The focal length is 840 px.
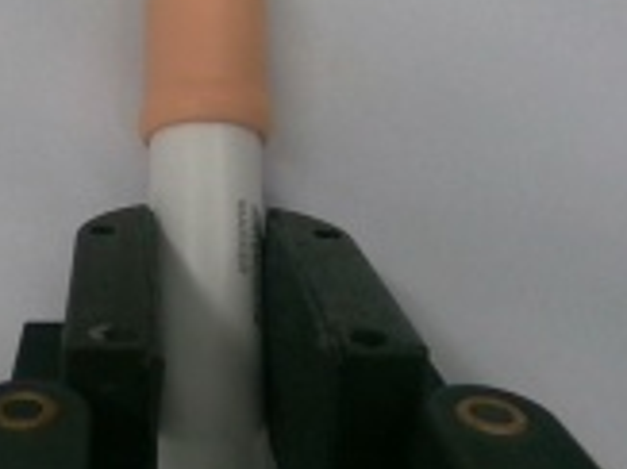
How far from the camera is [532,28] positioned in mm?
136

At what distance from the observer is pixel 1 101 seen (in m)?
0.113

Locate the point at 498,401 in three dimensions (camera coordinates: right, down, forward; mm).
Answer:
(15, 14, 75)

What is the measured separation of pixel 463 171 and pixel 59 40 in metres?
0.062

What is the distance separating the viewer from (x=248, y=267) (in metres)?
0.091

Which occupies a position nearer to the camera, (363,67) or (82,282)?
(82,282)

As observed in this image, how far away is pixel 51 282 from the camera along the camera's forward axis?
109 mm

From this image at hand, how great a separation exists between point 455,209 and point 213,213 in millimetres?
47

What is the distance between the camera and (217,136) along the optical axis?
92mm

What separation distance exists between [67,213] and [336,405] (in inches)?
2.18

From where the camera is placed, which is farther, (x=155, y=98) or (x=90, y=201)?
(x=90, y=201)

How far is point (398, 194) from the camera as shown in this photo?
12.4 cm

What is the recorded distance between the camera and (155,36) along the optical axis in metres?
0.094

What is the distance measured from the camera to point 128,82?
0.119m

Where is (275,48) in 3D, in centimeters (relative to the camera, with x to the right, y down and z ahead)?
(-0.6, -2.8, 12.6)

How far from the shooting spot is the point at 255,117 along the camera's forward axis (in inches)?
3.69

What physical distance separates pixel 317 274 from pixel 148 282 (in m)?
0.016

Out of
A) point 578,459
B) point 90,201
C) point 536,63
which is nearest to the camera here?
point 578,459

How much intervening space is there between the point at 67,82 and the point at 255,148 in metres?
0.038

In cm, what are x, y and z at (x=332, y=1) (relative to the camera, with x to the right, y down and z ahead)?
(0.2, -3.5, 12.9)

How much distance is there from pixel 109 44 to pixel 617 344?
82 millimetres

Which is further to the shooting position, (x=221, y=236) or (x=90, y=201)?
(x=90, y=201)

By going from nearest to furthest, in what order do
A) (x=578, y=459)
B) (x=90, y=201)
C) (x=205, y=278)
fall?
(x=578, y=459) < (x=205, y=278) < (x=90, y=201)
